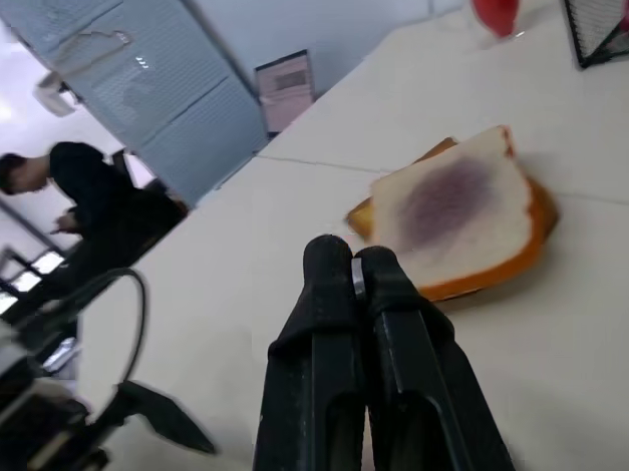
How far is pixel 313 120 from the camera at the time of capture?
0.68 metres

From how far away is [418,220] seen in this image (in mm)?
263

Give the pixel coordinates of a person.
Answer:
(94, 216)

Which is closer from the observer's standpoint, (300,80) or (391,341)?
(391,341)

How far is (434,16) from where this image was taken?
28.18 inches

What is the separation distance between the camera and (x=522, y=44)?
44.0cm

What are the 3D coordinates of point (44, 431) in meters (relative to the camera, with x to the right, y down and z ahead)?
(-0.139, 0.101, 0.201)

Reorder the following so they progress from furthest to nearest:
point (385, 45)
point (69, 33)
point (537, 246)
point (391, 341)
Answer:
point (69, 33), point (385, 45), point (537, 246), point (391, 341)

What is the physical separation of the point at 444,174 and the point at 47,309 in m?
0.27

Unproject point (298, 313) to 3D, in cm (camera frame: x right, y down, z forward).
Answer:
(-0.3, 1.4, 7.2)

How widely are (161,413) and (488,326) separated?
7.20 inches

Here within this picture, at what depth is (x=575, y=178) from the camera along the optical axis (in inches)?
10.04

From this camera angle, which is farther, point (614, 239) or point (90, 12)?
point (90, 12)

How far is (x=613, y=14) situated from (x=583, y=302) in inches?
11.53

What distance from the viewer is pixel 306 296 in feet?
0.25

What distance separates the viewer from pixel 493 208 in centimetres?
23.2

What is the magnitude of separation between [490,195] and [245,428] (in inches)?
8.37

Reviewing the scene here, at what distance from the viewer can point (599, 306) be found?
0.19 metres
